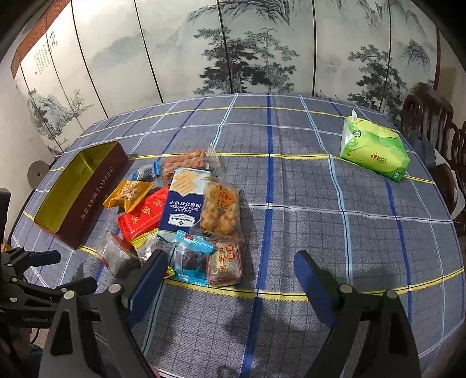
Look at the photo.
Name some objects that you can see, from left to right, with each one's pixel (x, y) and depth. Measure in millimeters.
clear plastic snack bag: [118, 255], 171 mm
orange snack packet: [128, 194], 231 mm
clear plastic snack bag: [144, 245], 189 mm
red snack packet: [146, 216], 222 mm
clear plastic snack bag: [146, 173], 277 mm
blue cracker packet: [183, 206], 211 mm
clear plastic snack bag: [192, 253], 167 mm
brown twisted snack bag: [197, 159], 271 mm
clear plastic snack bag: [200, 158], 270 mm
clear plastic snack bag: [220, 218], 181 mm

